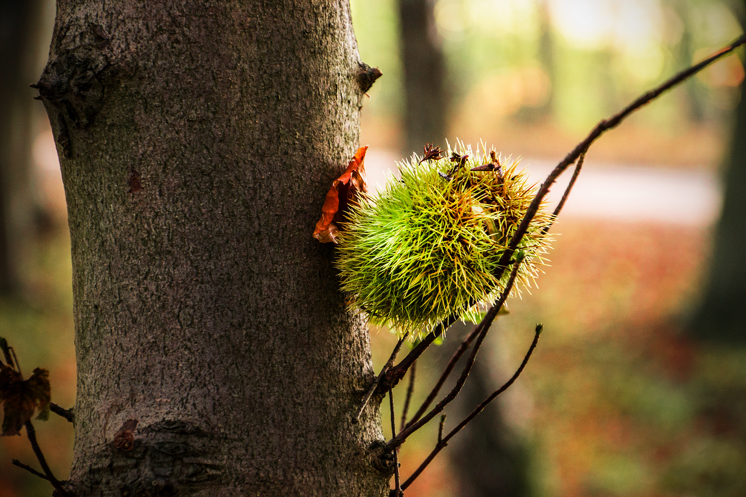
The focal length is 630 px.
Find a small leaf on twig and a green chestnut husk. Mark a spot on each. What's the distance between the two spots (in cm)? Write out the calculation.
Small leaf on twig: pixel (341, 198), depth ≈ 21.6 cm
Green chestnut husk: pixel (438, 240), depth ≈ 20.1 cm
Offset across the image ≈ 3.5 cm
Depth offset = 21.6 − 20.1 = 1.5 cm
Straight-line distance = √(offset across the image² + depth offset²) = √(3.5² + 1.5²) = 3.8 cm
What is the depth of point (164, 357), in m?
0.196
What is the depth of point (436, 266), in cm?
20.3
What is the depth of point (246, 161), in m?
0.199
